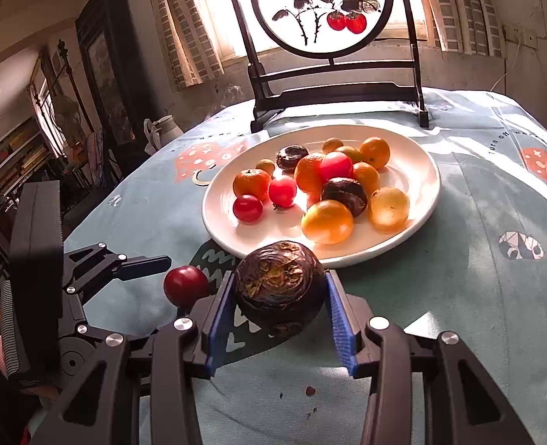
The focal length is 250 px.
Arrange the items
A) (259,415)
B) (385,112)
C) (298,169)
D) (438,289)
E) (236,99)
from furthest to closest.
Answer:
(236,99)
(385,112)
(298,169)
(438,289)
(259,415)

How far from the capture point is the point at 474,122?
30.0 centimetres

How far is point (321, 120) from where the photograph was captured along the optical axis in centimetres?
44.2

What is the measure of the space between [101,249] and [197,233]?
0.117 metres

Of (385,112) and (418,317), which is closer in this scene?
(418,317)

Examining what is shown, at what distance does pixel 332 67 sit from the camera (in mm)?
407

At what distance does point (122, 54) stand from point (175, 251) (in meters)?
1.611

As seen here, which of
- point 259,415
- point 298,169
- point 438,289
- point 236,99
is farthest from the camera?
point 236,99

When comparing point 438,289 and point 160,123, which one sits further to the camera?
point 160,123

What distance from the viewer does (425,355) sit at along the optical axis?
0.062 m

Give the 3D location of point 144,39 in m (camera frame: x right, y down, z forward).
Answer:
(-0.868, -1.182, 1.101)

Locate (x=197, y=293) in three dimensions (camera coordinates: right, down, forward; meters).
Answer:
(-0.062, 0.058, 0.187)

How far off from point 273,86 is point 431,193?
1.113 m

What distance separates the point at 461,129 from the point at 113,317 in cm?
55.3

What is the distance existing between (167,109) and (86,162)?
154.5 centimetres

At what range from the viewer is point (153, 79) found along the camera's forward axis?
1.297 m

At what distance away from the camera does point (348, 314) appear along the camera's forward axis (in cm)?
8.3

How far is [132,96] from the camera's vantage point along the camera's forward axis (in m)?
1.244

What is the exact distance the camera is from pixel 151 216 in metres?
0.337

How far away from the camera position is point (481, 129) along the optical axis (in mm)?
274

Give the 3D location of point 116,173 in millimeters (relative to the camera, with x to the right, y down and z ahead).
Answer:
(-1370, -411, 1787)

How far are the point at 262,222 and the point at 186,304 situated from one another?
0.374 feet
